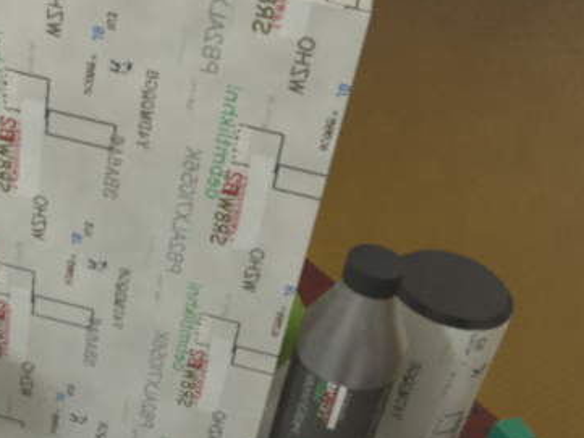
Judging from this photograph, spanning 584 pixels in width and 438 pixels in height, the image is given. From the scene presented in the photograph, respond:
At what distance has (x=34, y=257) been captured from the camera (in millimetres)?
479

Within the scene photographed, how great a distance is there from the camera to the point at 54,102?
17.06 inches

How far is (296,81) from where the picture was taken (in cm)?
41.5

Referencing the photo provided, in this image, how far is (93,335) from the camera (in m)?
0.501

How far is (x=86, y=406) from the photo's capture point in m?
0.528

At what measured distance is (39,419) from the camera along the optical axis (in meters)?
0.537

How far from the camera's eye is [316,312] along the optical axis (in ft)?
1.651

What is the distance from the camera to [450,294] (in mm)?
555
